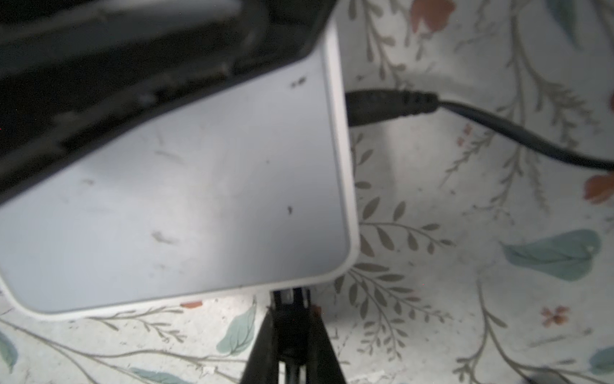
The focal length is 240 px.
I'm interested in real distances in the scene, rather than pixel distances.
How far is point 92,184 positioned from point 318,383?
0.080 m

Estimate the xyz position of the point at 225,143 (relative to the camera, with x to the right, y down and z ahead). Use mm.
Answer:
(-21, -12, 61)

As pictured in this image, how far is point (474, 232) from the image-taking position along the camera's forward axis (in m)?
0.088

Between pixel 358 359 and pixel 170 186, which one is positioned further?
pixel 358 359

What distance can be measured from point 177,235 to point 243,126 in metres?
0.035

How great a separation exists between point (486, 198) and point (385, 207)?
0.033 m

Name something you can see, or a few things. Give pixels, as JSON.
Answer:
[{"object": "ribbed black lead", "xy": [390, 105]}]

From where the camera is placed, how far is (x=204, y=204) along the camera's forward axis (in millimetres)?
65

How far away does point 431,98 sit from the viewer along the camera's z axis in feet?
0.223

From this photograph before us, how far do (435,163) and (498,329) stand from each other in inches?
2.85

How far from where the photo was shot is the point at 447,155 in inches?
3.13

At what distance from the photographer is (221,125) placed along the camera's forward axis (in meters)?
0.059

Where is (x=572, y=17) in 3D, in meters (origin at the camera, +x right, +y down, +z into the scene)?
(0.070, -0.043, 0.068)

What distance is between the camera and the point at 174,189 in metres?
0.064

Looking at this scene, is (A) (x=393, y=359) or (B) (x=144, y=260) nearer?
(B) (x=144, y=260)

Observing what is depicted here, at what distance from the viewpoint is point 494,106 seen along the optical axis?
0.246 ft

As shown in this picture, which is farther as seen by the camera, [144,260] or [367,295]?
[367,295]

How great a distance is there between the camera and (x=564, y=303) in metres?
0.099
